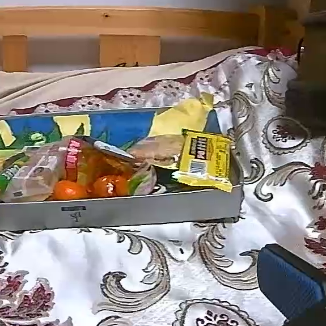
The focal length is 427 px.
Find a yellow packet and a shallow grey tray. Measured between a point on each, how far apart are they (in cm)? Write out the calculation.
Yellow packet: pixel (205, 162), depth: about 41.3 cm
Shallow grey tray: pixel (92, 216), depth: about 40.1 cm
Gap across the image: about 12.2 cm
Depth gap = 41.3 - 40.1 = 1.2 cm
Straight-line distance = sqrt(gap across the image^2 + depth gap^2) = sqrt(12.2^2 + 1.2^2) = 12.3 cm
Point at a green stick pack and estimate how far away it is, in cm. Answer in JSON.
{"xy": [4, 182], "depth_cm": 41.7}
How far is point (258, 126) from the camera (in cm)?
53.5
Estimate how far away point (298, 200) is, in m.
0.415
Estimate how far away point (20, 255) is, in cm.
36.4
